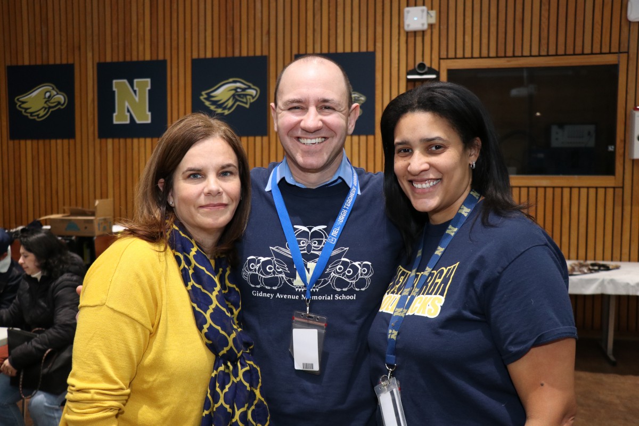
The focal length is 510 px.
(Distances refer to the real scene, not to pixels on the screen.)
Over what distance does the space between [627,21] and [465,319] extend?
19.6 feet

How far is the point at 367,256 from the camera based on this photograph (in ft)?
5.95

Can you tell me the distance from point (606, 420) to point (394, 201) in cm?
322

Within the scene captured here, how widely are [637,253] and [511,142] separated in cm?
194

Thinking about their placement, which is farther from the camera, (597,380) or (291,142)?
(597,380)

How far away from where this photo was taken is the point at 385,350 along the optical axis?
155cm

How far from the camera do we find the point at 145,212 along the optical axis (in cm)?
167

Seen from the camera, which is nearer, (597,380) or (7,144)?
(597,380)

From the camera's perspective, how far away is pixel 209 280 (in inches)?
64.1

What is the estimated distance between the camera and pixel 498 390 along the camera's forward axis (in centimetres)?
144

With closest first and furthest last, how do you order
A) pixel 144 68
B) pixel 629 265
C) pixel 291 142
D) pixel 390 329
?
pixel 390 329
pixel 291 142
pixel 629 265
pixel 144 68

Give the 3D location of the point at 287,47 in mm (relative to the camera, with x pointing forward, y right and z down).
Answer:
(6594, -416, -2140)

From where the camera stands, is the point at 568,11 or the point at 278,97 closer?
the point at 278,97

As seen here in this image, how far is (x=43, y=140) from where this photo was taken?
24.4ft

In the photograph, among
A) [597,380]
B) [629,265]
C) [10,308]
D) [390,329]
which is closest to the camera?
[390,329]

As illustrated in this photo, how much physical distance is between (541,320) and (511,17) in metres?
5.70

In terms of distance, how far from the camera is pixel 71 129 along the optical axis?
7.31 meters

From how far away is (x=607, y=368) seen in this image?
16.3 ft

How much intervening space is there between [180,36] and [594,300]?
20.3 ft

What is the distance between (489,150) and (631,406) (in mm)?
3706

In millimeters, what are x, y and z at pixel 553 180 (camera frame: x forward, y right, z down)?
(6074, 2776, -389)

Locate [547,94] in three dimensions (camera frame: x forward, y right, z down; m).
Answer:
(6.02, 2.68, -1.39)

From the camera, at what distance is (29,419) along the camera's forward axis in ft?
12.7
